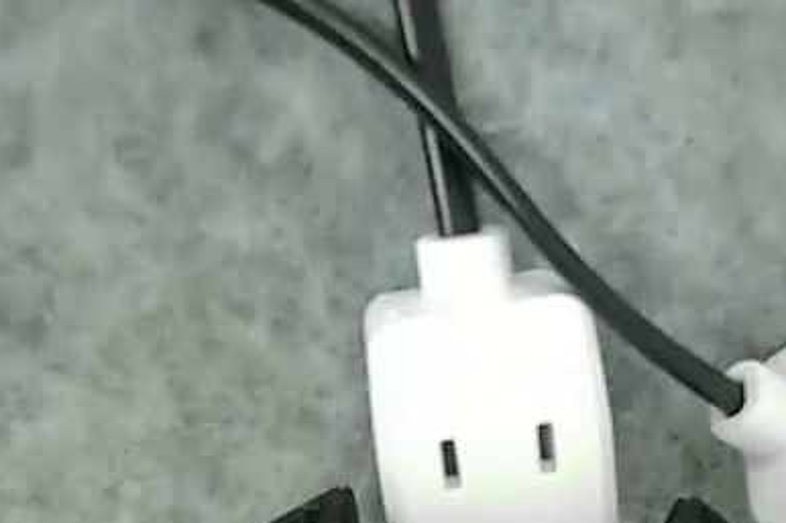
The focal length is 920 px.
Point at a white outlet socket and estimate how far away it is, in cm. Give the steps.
Pixel: (497, 477)
Endpoints: (378, 463), (612, 429)
Size in pixels = √((612 - 378)² + (463 - 429)²) = 236 px
True size ≈ 3.0 cm
Distance = focal length × true size / size in pixels = 920 × 3.0 / 236 = 11.7 cm
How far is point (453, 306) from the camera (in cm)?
11.1
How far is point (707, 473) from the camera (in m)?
0.143
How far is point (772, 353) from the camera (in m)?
0.137
